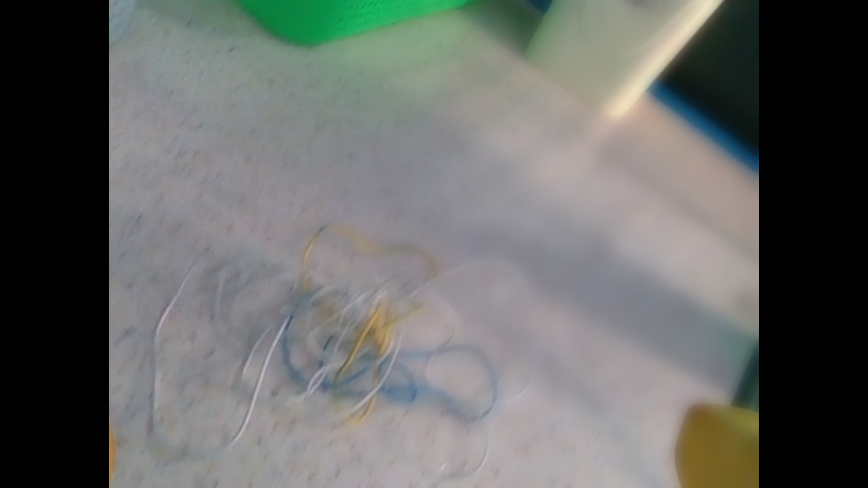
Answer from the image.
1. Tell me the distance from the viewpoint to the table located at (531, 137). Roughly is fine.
In camera coordinates, the table located at (531, 137) has a depth of 49 centimetres.
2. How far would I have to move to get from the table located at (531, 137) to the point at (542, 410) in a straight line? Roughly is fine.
As the crow flies, the table located at (531, 137) to the point at (542, 410) is 25 centimetres.
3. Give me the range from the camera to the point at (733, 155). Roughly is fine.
The point at (733, 155) is at a depth of 64 centimetres.
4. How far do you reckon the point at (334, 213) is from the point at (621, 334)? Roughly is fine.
Measured point to point, the point at (334, 213) and the point at (621, 334) are 20 centimetres apart.
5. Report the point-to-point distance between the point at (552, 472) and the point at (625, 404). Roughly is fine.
Measured point to point, the point at (552, 472) and the point at (625, 404) are 7 centimetres apart.
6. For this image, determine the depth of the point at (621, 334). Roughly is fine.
Judging by eye, the point at (621, 334) is 39 centimetres from the camera.
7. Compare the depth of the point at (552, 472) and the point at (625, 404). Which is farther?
Depth comparison of the point at (552, 472) and the point at (625, 404): the farther is the point at (625, 404).
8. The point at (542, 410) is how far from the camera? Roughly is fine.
The range from the camera to the point at (542, 410) is 32 centimetres.
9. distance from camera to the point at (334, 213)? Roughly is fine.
From the viewpoint of this photo, the point at (334, 213) is 35 centimetres away.
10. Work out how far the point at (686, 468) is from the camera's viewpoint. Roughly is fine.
The z-distance from the camera to the point at (686, 468) is 10 centimetres.
